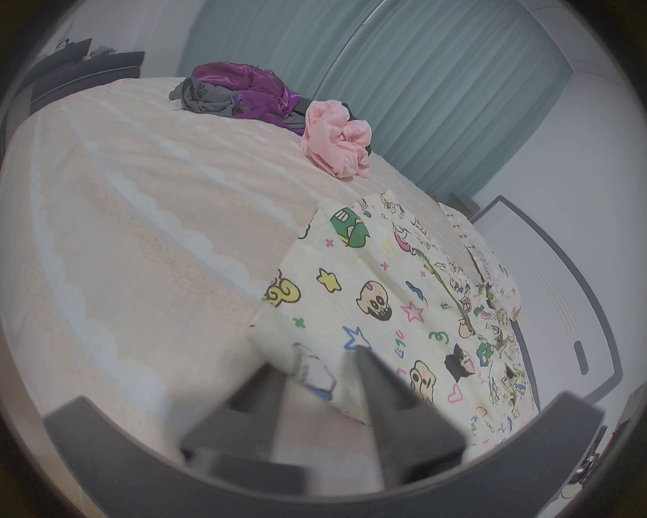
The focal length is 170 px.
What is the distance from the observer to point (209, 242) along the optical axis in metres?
0.102

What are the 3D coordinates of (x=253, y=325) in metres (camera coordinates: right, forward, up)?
(-0.038, 0.088, -0.036)

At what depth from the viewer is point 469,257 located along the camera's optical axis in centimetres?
61.5

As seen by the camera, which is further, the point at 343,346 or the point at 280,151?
the point at 280,151

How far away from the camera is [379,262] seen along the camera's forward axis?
0.172m

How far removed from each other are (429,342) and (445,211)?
3.523ft

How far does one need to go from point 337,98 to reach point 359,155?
1.304 m

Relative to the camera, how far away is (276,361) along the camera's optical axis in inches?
3.22

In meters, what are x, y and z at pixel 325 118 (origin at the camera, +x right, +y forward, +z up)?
(0.005, 0.244, 0.236)

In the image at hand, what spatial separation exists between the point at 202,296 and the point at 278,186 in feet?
0.476

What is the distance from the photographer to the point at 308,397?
77 millimetres

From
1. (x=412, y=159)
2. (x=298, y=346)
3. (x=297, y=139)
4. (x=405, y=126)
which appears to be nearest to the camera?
(x=298, y=346)

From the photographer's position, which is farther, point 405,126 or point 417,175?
point 417,175

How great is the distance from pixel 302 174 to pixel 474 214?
1.598 m

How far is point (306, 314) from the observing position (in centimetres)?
10.8

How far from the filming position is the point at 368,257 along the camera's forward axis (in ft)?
0.570

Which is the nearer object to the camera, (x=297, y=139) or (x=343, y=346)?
(x=343, y=346)

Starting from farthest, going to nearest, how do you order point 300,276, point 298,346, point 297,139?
1. point 297,139
2. point 300,276
3. point 298,346

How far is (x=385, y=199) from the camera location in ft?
1.113

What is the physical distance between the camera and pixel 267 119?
12.99 inches

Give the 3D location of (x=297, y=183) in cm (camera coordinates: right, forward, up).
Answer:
(-3.2, 20.8, 9.5)

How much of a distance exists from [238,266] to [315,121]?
1.095 feet

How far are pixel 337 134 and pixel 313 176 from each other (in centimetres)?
10.7
